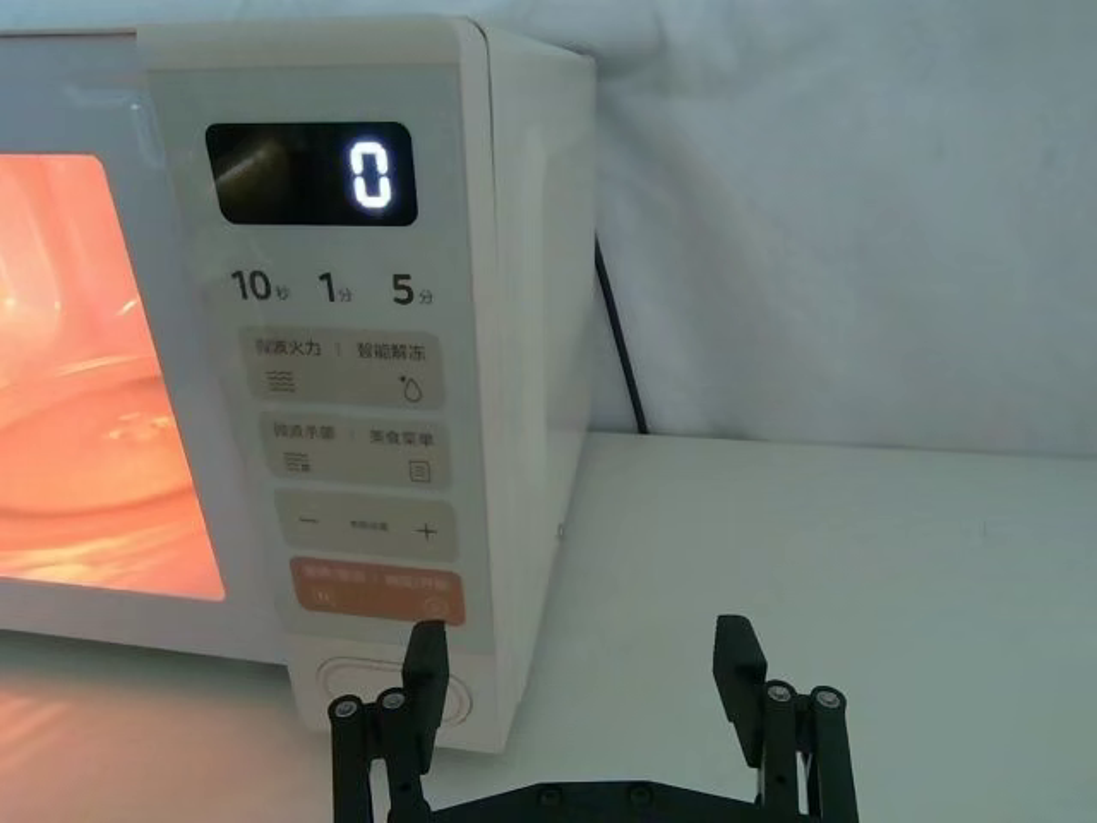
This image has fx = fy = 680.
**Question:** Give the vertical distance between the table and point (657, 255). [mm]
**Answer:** 128 millimeters.

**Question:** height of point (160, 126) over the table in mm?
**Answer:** 228 millimeters.

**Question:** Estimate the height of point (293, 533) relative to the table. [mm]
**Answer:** 110 millimeters.

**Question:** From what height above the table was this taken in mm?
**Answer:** 239 millimeters.

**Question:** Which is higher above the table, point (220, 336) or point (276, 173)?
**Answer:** Point (276, 173).

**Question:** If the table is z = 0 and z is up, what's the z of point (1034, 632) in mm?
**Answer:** 0 millimeters.

